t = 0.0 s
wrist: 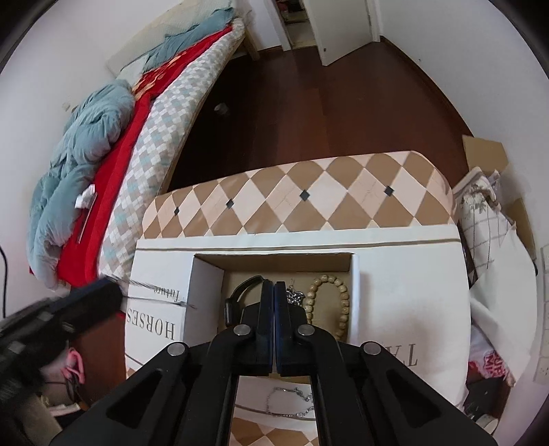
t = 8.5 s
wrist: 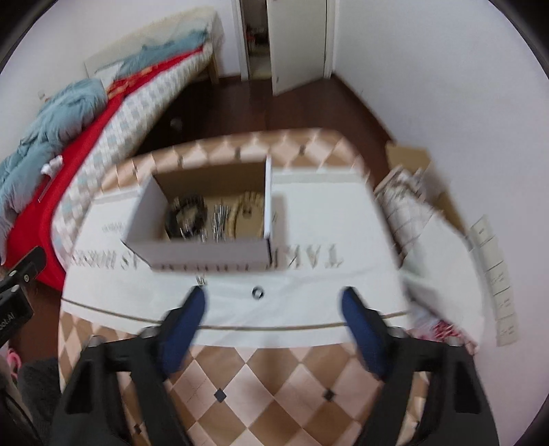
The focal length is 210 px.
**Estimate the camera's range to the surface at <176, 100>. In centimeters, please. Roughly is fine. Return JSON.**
{"estimate_cm": 162}

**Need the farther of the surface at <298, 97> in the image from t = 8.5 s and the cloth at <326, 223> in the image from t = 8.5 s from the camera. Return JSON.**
{"estimate": "surface at <298, 97> in the image from t = 8.5 s"}

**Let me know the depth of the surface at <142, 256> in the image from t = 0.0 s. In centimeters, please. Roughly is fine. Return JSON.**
{"estimate_cm": 37}

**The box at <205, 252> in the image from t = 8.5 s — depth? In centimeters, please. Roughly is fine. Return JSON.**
{"estimate_cm": 23}

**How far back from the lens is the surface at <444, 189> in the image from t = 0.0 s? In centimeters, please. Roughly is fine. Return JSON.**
{"estimate_cm": 23}

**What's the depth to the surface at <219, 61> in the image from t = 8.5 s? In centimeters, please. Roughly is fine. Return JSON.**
{"estimate_cm": 157}

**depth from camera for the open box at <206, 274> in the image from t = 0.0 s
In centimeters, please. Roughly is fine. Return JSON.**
{"estimate_cm": 25}

